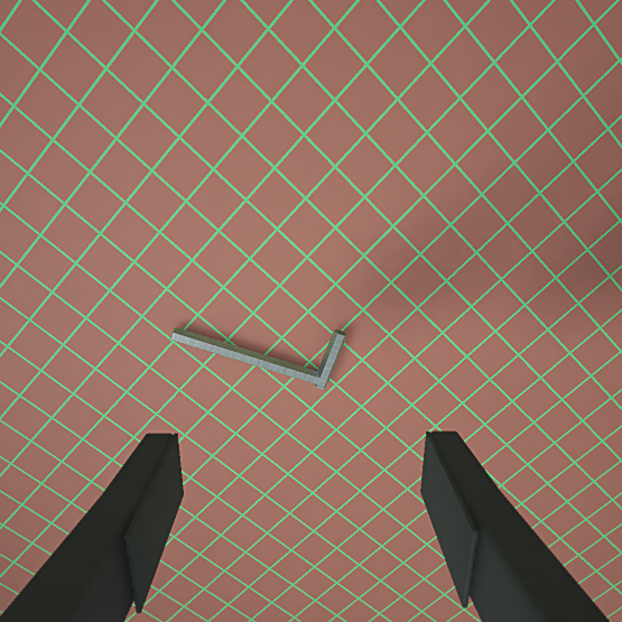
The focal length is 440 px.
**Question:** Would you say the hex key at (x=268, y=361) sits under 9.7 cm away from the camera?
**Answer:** No.

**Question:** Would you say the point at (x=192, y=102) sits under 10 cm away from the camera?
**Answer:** No.

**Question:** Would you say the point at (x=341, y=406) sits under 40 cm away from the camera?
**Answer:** Yes.

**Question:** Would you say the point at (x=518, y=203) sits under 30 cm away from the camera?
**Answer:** Yes.

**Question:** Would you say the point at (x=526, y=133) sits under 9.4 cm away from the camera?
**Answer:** No.

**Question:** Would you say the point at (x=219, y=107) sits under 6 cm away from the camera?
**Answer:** No.

